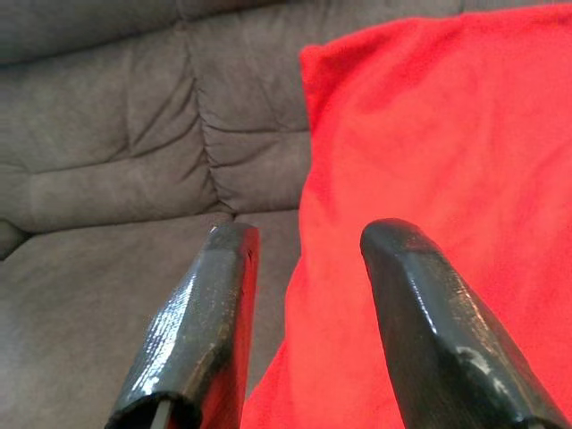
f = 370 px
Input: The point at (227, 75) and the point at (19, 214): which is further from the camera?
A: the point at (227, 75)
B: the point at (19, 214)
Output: B
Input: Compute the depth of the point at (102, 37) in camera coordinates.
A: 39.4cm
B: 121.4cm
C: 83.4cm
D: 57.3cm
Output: D
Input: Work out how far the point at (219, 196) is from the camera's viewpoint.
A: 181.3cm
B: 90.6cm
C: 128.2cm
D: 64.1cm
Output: D
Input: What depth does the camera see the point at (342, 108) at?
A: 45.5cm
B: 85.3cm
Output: A
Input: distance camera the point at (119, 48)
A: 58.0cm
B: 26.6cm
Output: A
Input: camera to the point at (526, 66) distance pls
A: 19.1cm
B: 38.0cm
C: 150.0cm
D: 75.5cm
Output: B
